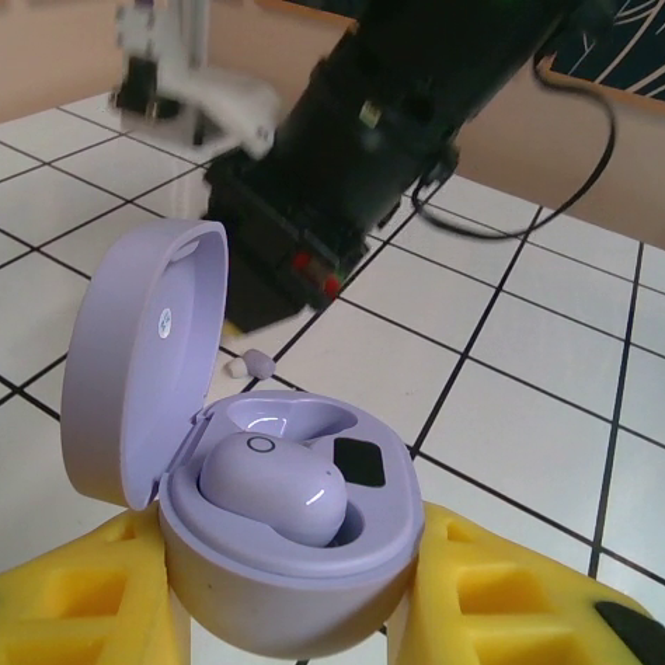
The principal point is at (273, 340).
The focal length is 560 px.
**Question:** Using the camera axes x forward, y right, z down, what are the x, y, z coordinates of the lid in centimetres?
**Answer:** (6.2, -1.6, 0.2)

**Question:** position of the seated lavender earbud wrt camera, x forward, y right, z down, units centimetres?
**Answer:** (7.4, 0.0, 1.9)

